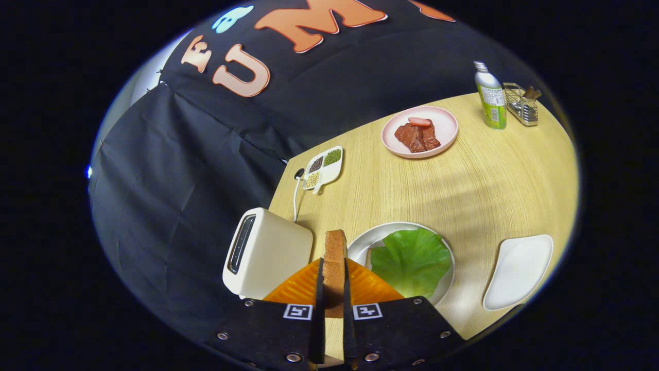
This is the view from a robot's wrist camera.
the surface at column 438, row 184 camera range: 0.282 m
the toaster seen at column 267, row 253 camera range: 0.283 m
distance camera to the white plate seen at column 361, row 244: 0.293 m
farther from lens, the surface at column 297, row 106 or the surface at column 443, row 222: the surface at column 297, row 106
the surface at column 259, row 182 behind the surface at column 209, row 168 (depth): 0.194 m
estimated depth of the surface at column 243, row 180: 0.941 m
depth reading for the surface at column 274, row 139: 0.916 m
